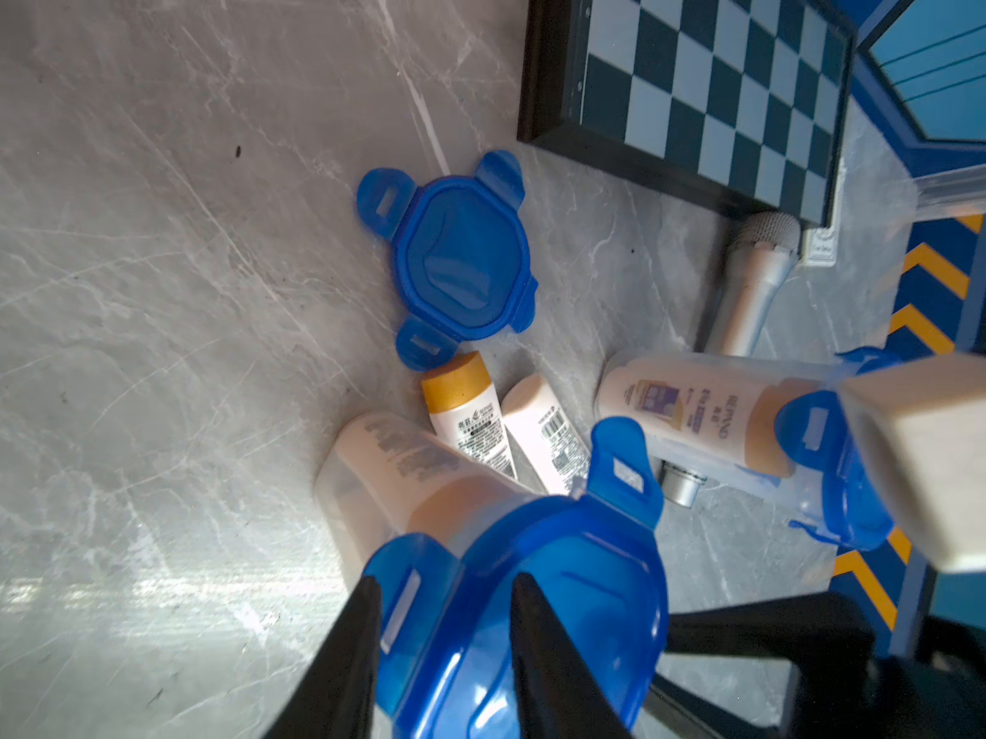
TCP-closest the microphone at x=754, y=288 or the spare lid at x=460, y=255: the spare lid
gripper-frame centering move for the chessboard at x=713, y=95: right 17.7 centimeters, up 11.3 centimeters
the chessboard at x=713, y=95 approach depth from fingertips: 25.9 centimeters
